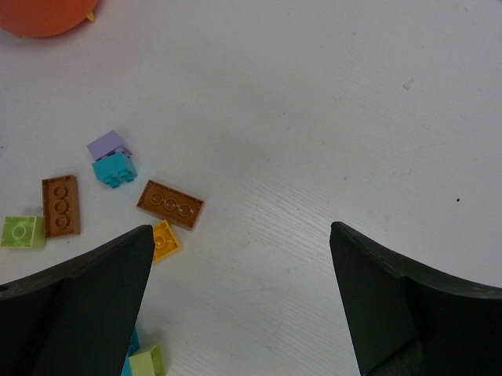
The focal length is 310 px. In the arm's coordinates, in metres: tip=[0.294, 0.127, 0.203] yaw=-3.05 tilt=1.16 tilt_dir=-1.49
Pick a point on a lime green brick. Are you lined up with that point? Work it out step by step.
Lime green brick: at (23, 231)
Spot straight below the gripper: (242, 257)
Error right in the picture ≈ -0.216 m
Error up in the picture ≈ 0.024 m
Picture right, in the arm's axes = (cos(yaw), sin(yaw)) = (cos(-3.05), sin(-3.05)) = (-0.996, -0.091)
Picture up, in the arm's axes = (-sin(yaw), cos(yaw)) = (0.091, -0.996)
Move = error right × picture right + error up × picture up = -0.216 × (-0.996, -0.091) + 0.024 × (0.091, -0.996) = (0.217, -0.004) m
Goal = tip + move = (0.294, 0.127) + (0.217, -0.004) = (0.511, 0.123) m
Distance to move = √(0.217² + (-0.004)²) = 0.217 m
Lined up (within 0.02 m)? 0.217 ≥ 0.02, so no
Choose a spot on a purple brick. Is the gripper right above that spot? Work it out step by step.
Purple brick: at (110, 144)
Spot straight below the gripper: (242, 257)
Error right in the picture ≈ -0.135 m
Error up in the picture ≈ 0.110 m
Picture right, in the arm's axes = (cos(yaw), sin(yaw)) = (cos(-3.05), sin(-3.05)) = (-0.996, -0.091)
Picture up, in the arm's axes = (-sin(yaw), cos(yaw)) = (0.091, -0.996)
Move = error right × picture right + error up × picture up = -0.135 × (-0.996, -0.091) + 0.110 × (0.091, -0.996) = (0.144, -0.097) m
Goal = tip + move = (0.294, 0.127) + (0.144, -0.097) = (0.438, 0.030) m
Distance to move = √(0.144² + (-0.097)²) = 0.174 m
Lined up (within 0.02 m)? 0.174 ≥ 0.02, so no
